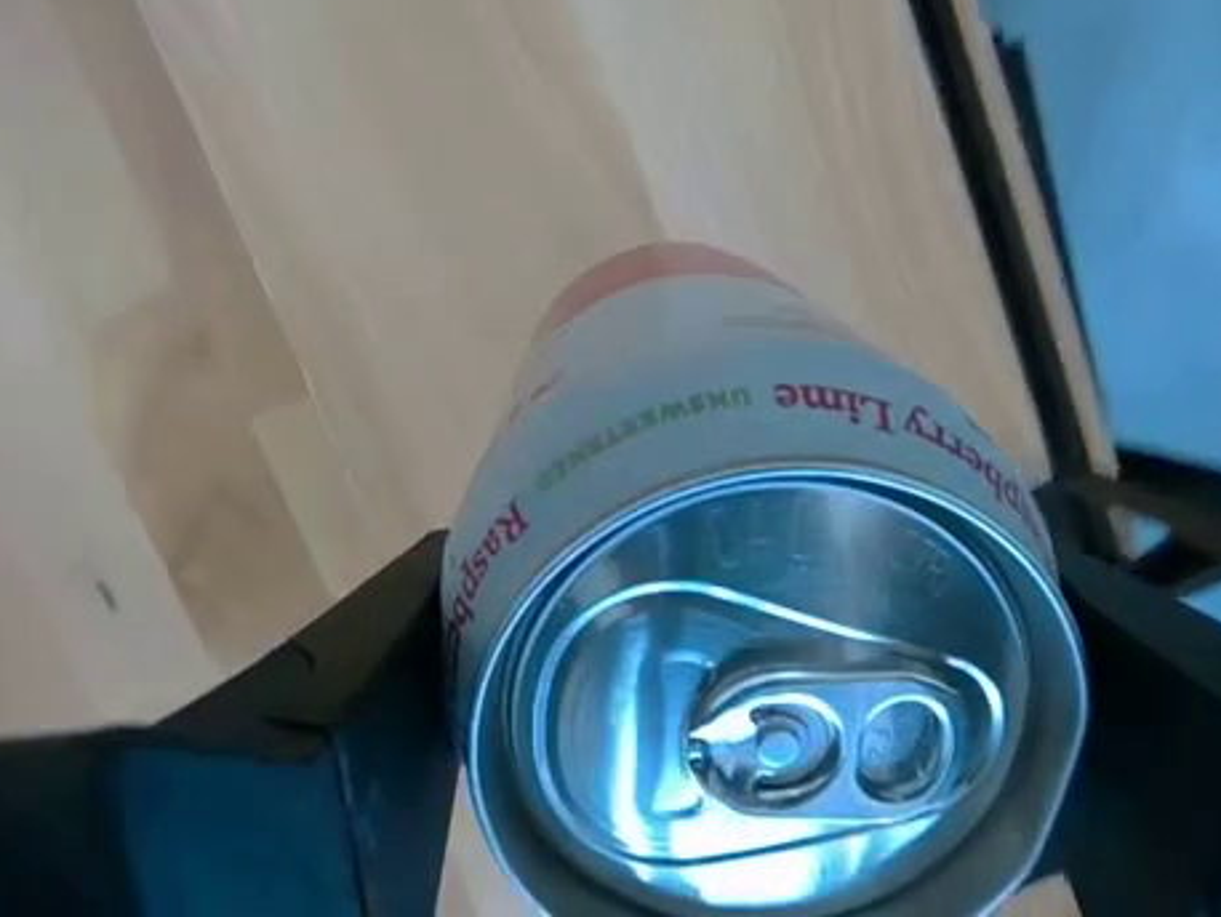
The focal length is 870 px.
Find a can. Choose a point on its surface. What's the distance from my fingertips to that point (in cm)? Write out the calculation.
Where the fingertips would meet: pixel (721, 589), depth ≈ 10.9 cm
Can: pixel (769, 654), depth ≈ 7.1 cm
Forward = object depth - fingertip depth = 7.1 - 10.9 = -3.8 cm
Right of the fingertips ≈ 0.0 cm
Down from the fingertips ≈ -0.1 cm
Distance = √(forward² + right² + down²) = √((-3.8)² + 0.0² + (-0.1)²) = 3.8 cm
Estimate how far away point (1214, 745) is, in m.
0.061
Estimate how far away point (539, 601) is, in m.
0.068
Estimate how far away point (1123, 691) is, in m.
0.071
